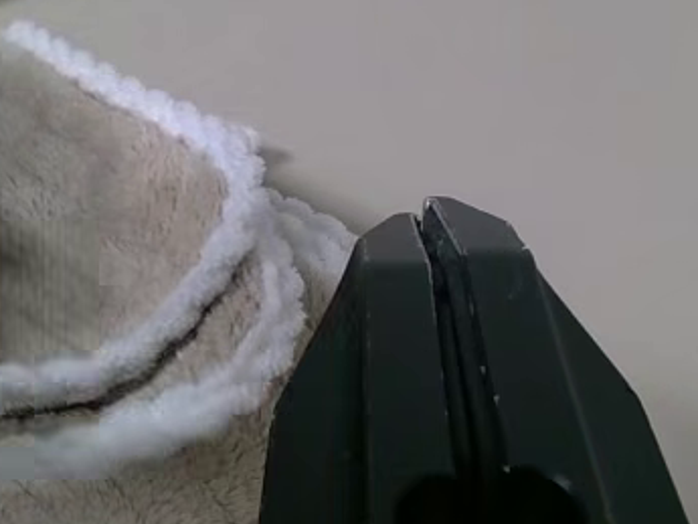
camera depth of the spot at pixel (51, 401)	0.123 m
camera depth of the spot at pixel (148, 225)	0.156 m
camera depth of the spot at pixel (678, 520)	0.061 m
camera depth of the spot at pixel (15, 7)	0.388 m
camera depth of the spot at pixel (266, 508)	0.060 m
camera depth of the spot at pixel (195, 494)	0.124 m
